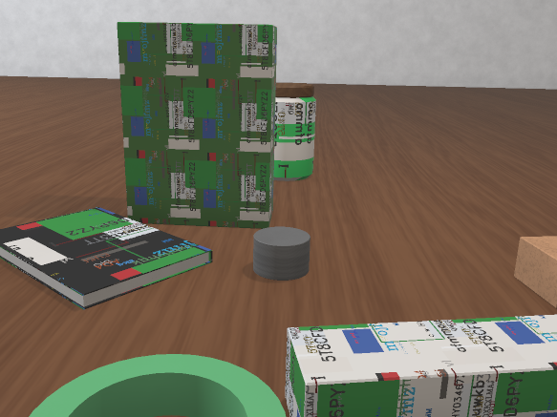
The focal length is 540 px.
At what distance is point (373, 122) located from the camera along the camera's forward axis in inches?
51.72

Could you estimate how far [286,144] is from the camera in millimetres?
708

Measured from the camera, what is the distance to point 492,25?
253.6cm

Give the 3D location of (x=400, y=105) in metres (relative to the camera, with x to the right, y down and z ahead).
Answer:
(0.387, -0.327, 1.719)

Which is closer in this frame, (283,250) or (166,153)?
(283,250)

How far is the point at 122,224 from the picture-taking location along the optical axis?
1.653 feet

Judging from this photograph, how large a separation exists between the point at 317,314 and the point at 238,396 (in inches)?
5.31

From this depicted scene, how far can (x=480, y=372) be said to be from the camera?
9.32 inches

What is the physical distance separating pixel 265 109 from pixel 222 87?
0.045 m

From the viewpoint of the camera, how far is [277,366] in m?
0.309

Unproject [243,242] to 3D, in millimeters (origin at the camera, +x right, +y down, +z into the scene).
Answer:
(-33, 32, 499)

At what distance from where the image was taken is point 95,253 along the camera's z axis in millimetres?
434

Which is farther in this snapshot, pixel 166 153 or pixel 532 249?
pixel 166 153

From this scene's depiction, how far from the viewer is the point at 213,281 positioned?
41.7cm

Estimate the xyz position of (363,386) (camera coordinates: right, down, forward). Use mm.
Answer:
(36, 75, 229)

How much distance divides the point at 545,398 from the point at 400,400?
0.068 meters

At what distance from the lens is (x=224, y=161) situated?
0.520 metres

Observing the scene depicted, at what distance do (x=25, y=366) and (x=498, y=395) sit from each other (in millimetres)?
246

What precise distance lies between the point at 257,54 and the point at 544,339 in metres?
0.336

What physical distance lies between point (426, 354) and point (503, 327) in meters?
0.053
